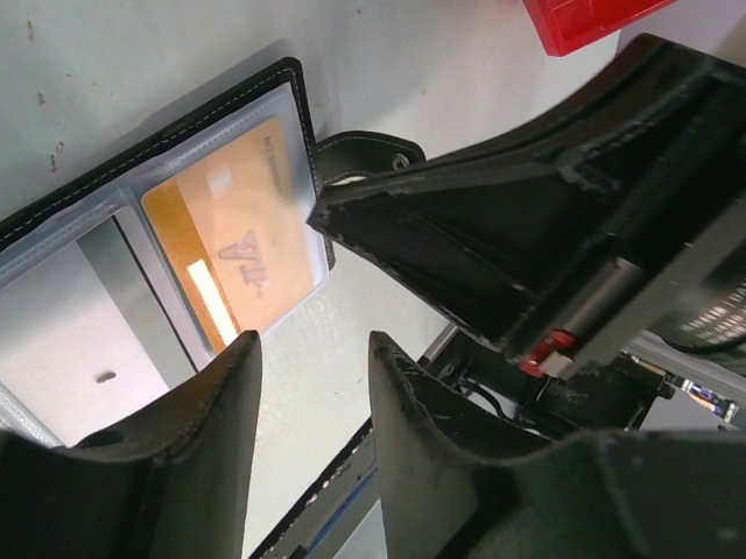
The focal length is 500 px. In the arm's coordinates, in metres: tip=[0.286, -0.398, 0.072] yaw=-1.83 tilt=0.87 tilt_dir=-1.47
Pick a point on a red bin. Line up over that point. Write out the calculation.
Red bin: at (575, 22)
Spot straight below the gripper: (210, 279)
Offset right in the picture ≈ 0.221 m
Offset up in the picture ≈ 0.062 m
Picture right, in the arm's axes = (cos(yaw), sin(yaw)) = (cos(-1.83), sin(-1.83)) = (-0.256, -0.967)
Picture up, in the arm's axes = (-sin(yaw), cos(yaw)) = (0.967, -0.256)
Move = offset right · picture right + offset up · picture up = 0.221 · (-0.256, -0.967) + 0.062 · (0.967, -0.256) = (0.003, -0.230) m
Goal = tip + move = (0.286, -0.398) + (0.003, -0.230) = (0.289, -0.628) m
Length of the move = √(0.003² + (-0.230)²) = 0.230 m
Lined up already (within 0.02 m)? 0.230 ≥ 0.02, so no
